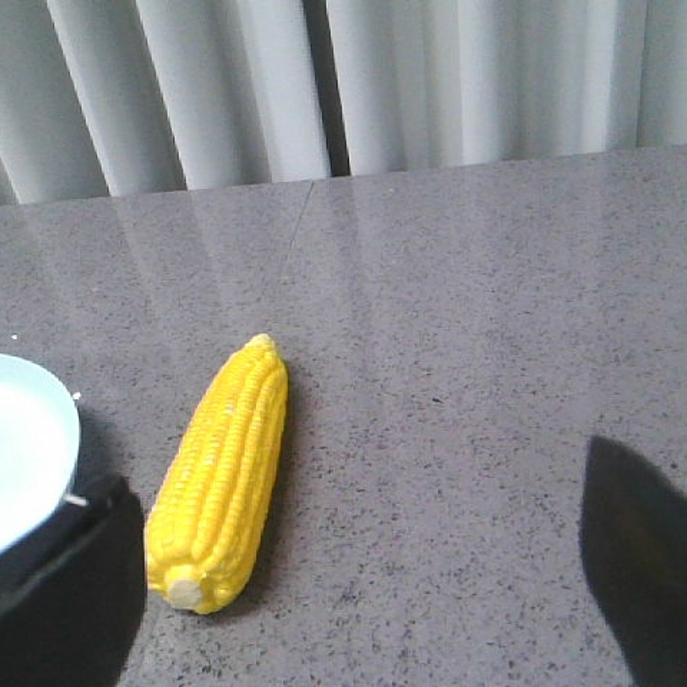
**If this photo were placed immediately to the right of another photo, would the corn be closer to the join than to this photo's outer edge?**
yes

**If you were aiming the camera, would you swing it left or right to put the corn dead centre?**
left

